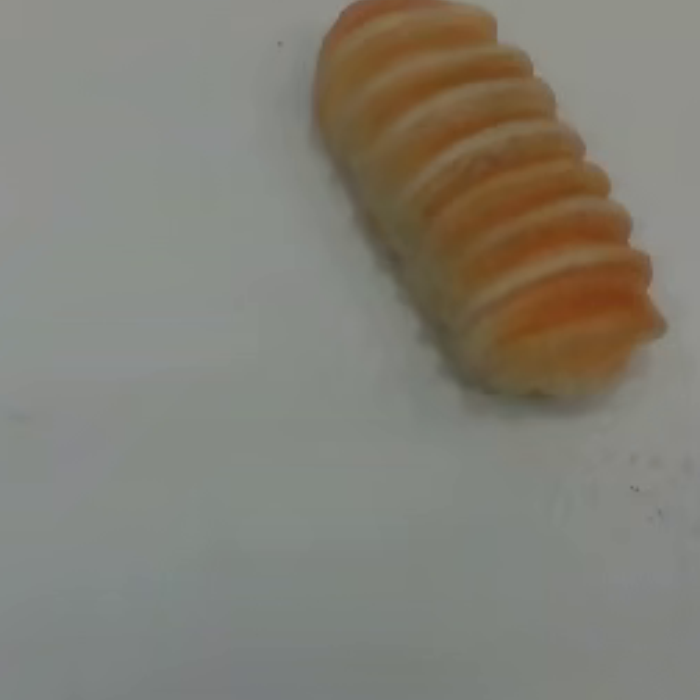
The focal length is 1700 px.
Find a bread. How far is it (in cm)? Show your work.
Position in the image: (456, 154)
Endpoints: (389, 246), (578, 139)
Size in the image = √((578 − 389)² + (246 − 139)²) = 217 px
Real size ≈ 5.9 cm
Distance from the camera = focal length × real size ÷ size in the image = 1700 × 5.9 ÷ 217 = 46.2 cm
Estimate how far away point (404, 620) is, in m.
0.467
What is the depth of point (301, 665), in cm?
46.4
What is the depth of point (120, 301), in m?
0.521
